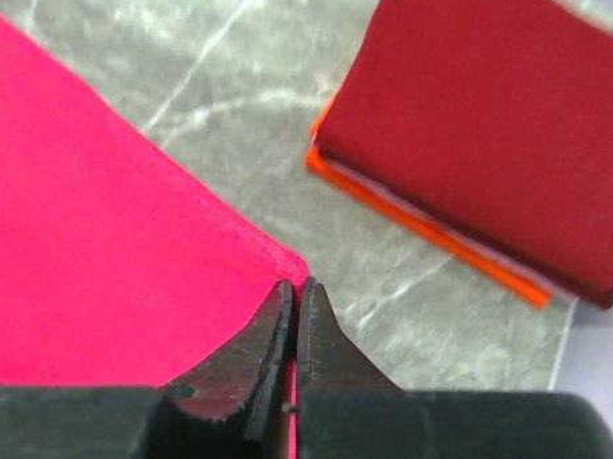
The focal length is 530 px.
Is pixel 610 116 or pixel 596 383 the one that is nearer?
pixel 610 116

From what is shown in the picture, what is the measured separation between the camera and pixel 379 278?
445 millimetres

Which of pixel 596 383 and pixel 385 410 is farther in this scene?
pixel 596 383

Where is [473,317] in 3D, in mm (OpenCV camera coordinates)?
(145, 76, 455)

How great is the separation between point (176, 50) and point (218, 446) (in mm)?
439

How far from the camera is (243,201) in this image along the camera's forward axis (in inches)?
17.10

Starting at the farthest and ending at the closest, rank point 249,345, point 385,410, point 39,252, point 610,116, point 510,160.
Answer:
point 610,116
point 510,160
point 39,252
point 249,345
point 385,410

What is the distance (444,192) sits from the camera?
1.205 feet

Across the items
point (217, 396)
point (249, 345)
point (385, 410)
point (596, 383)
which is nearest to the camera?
point (385, 410)

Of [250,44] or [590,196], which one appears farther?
[250,44]

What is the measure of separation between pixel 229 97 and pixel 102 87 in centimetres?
10.0

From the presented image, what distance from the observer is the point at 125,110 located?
0.43 m

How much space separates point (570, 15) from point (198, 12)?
1.014ft

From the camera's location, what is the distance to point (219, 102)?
0.44 m

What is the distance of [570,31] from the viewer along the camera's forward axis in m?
0.42

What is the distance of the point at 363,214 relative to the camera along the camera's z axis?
0.45 metres

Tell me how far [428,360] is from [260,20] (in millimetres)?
324

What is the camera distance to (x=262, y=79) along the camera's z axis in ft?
1.47

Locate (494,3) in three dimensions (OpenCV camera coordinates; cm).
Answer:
(14.6, -17.6, 40.5)

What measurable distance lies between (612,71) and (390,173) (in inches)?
8.27

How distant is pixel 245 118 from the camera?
442 mm

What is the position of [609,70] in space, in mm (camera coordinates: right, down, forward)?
(242, -127, 413)

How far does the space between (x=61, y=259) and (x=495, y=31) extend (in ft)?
1.14
